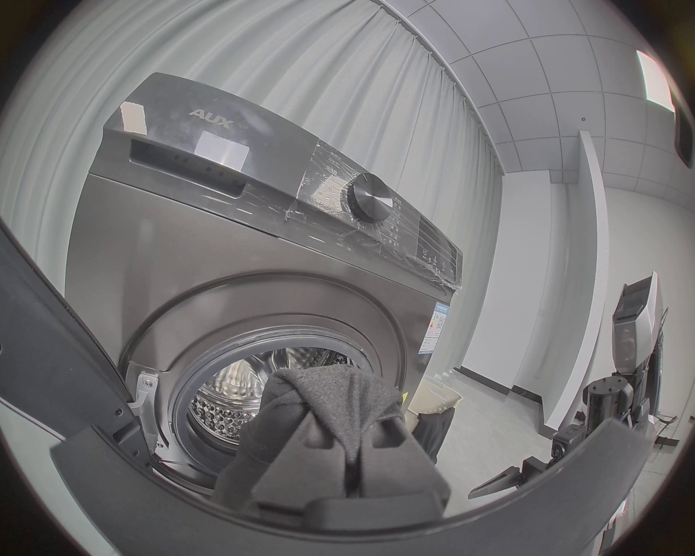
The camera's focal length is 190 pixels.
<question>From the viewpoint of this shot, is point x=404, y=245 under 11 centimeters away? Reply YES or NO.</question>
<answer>NO</answer>
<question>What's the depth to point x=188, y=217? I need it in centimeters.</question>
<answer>13.0 centimeters</answer>
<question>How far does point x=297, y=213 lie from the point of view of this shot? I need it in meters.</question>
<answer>0.178 meters</answer>
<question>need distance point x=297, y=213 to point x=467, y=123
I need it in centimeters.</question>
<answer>240.7 centimeters</answer>
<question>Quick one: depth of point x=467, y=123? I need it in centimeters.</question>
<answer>141.6 centimeters</answer>
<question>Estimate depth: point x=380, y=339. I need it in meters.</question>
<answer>0.292 meters</answer>
